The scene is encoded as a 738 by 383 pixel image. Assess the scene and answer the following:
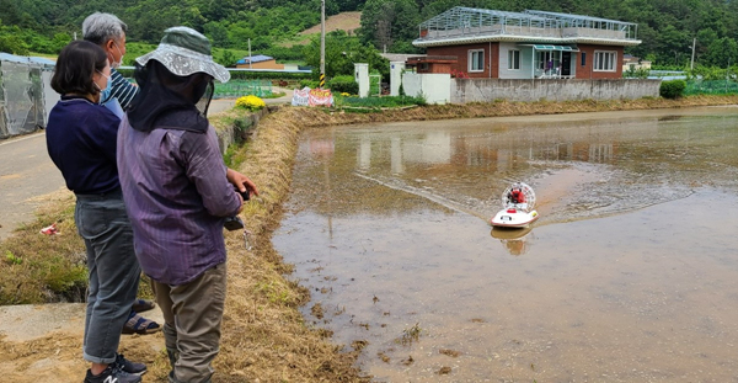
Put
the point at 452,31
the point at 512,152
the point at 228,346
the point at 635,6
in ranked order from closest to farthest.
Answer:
1. the point at 228,346
2. the point at 512,152
3. the point at 452,31
4. the point at 635,6

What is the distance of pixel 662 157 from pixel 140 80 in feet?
46.1

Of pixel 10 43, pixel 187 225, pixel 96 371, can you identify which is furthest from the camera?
pixel 10 43

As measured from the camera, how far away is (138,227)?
8.20 feet

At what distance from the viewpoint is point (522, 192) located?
25.6 ft

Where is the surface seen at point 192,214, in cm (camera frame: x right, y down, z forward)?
(-75, 10, 247)

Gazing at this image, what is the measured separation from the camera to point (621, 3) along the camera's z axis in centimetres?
7231

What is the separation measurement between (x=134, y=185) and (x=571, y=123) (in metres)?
23.2

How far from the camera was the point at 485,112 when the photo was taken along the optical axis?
27359 mm

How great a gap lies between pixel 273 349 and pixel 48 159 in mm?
7988

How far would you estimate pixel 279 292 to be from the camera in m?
5.09

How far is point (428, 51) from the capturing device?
37875 mm

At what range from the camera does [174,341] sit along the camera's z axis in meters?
2.81

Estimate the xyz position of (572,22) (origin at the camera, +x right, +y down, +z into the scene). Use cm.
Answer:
(1281, -1060, 3669)

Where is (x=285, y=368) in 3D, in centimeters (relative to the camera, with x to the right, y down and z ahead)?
(-50, 108, 355)

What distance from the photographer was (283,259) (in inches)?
254

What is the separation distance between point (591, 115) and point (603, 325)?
1030 inches

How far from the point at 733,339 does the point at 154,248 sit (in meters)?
4.24

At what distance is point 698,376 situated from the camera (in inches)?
154

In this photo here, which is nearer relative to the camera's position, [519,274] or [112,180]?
[112,180]

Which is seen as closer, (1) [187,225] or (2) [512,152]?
(1) [187,225]

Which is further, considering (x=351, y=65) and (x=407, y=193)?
(x=351, y=65)

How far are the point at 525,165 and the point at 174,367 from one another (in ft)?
36.1
